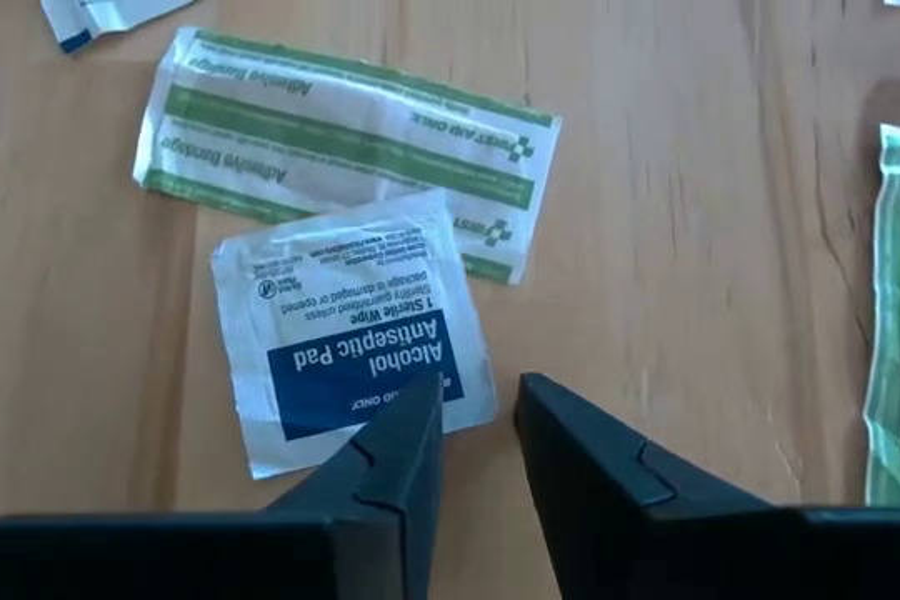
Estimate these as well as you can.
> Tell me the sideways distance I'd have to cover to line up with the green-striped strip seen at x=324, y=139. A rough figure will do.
For the green-striped strip seen at x=324, y=139: 0.03 metres left.
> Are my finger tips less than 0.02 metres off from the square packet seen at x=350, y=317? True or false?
False
